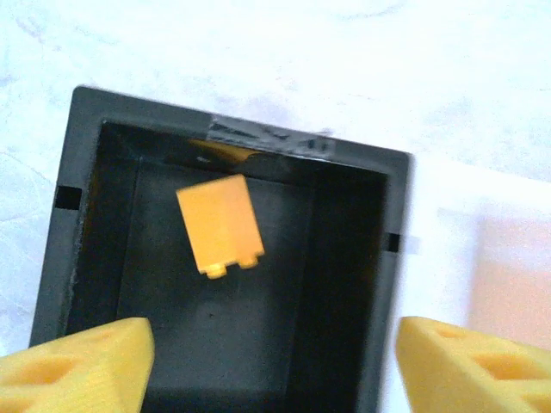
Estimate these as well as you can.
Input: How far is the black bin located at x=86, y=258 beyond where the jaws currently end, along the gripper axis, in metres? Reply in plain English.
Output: About 0.025 m, forward only.
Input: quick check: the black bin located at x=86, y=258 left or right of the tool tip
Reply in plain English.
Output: Looks like left.
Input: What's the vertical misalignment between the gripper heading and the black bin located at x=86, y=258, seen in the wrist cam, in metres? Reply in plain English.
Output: Shift 0.008 m up to line up.
